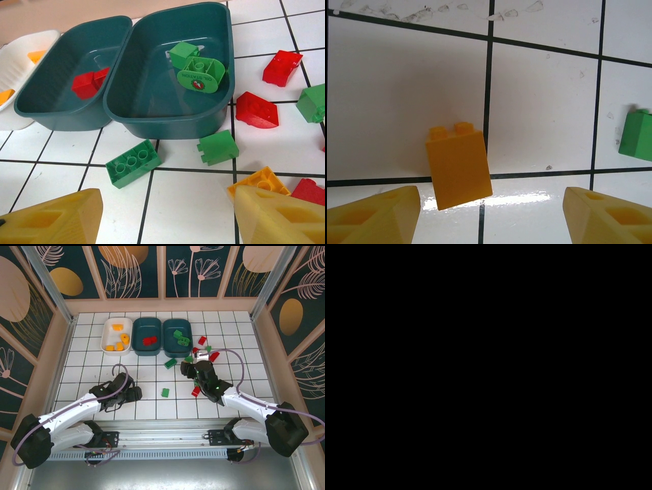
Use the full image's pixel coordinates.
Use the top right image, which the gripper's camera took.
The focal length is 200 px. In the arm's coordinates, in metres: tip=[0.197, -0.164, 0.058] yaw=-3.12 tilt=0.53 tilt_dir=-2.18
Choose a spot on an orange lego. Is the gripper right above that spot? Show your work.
Orange lego: at (457, 168)
Where the gripper would land: (479, 183)
Error right in the image ≈ -0.012 m
Error up in the image ≈ 0.008 m
Image right, in the arm's axes = (cos(yaw), sin(yaw)) = (cos(-3.12), sin(-3.12)) = (-1.000, -0.022)
Image up, in the arm's axes = (-sin(yaw), cos(yaw)) = (0.022, -1.000)
Move = error right · image right + error up · image up = -0.012 · (-1.000, -0.022) + 0.008 · (0.022, -1.000) = (0.012, -0.008) m
Target = tip + move = (0.197, -0.164) + (0.012, -0.008) = (0.209, -0.172) m
Length of the move = √(0.012² + (-0.008)²) = 0.014 m
Lined up (within 0.02 m)? 0.014 < 0.02, so yes
